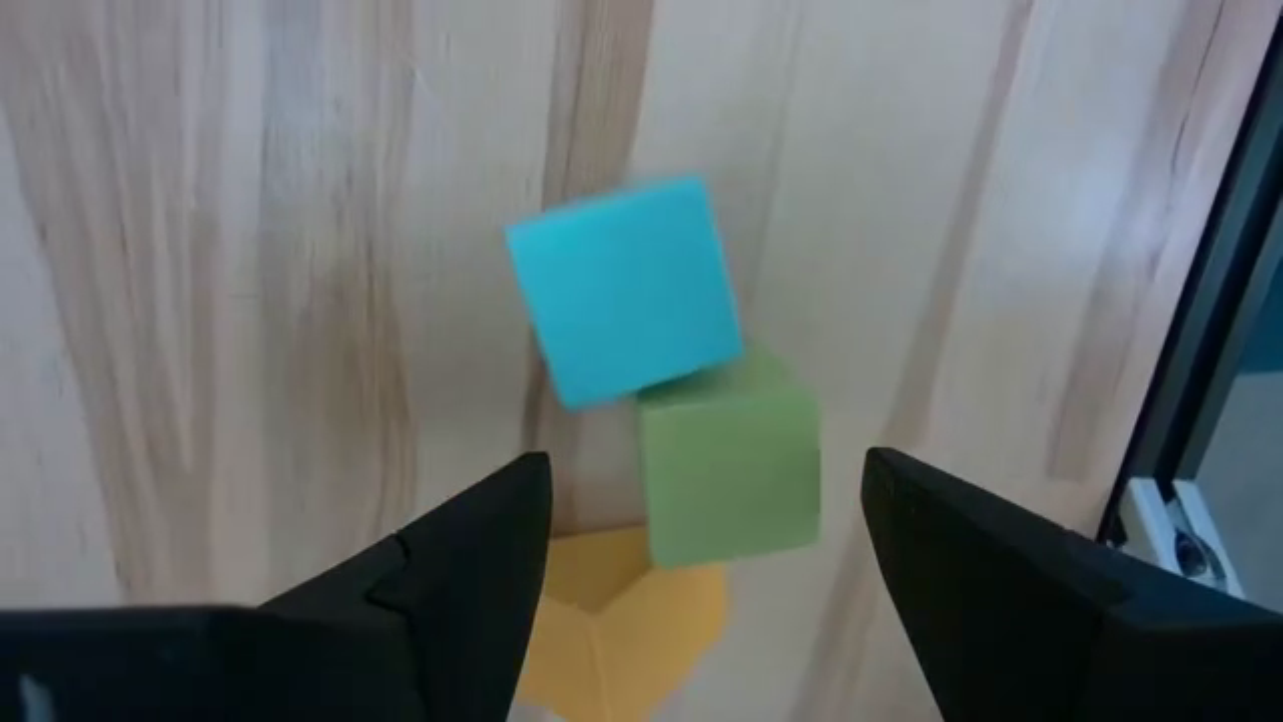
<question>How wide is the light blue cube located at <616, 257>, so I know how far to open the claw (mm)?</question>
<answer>about 29 millimetres</answer>
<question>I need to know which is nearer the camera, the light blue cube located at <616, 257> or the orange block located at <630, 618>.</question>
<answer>the light blue cube</answer>
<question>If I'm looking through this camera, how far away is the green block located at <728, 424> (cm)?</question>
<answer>about 10.1 centimetres</answer>
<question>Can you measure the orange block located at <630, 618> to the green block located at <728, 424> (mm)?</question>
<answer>about 44 millimetres</answer>
